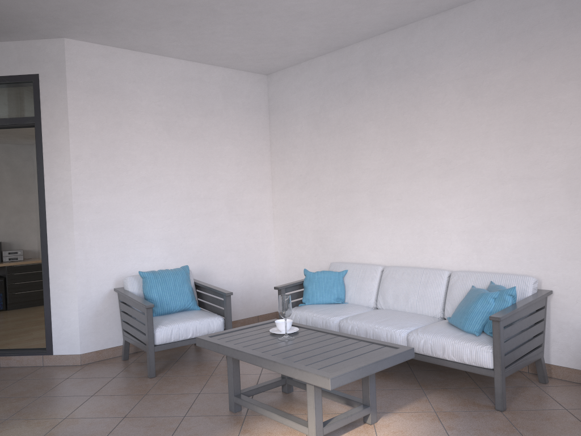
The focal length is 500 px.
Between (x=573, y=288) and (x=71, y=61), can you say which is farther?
(x=71, y=61)

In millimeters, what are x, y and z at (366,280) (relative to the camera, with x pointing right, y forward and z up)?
(700, 4616, -570)

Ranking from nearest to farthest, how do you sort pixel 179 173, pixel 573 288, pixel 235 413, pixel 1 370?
1. pixel 235 413
2. pixel 573 288
3. pixel 1 370
4. pixel 179 173

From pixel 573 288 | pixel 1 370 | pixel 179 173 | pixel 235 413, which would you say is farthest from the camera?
pixel 179 173

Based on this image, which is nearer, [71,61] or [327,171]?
[71,61]

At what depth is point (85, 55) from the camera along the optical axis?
455 cm

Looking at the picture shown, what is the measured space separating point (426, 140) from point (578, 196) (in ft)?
4.29

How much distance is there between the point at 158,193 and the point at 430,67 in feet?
9.22

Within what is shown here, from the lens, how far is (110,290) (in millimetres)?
4669

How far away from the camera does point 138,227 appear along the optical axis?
4.86 meters

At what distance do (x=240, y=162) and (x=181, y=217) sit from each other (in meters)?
0.97

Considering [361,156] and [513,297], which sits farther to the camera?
[361,156]

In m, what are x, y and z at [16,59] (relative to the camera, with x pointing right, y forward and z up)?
(-2.43, 4.46, 1.40)

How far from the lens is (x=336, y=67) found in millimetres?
5124

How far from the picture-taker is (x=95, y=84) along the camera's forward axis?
4.60 meters

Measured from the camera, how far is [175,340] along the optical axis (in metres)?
4.18

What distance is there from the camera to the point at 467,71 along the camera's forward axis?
406 cm

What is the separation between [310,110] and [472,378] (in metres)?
3.11

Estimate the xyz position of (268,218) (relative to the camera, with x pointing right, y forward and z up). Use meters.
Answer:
(-0.26, 5.92, 0.00)

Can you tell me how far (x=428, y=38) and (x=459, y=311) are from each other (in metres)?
2.32

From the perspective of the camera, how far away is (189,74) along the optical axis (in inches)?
207

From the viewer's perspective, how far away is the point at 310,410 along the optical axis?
2.73 metres

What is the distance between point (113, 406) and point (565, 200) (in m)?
3.47
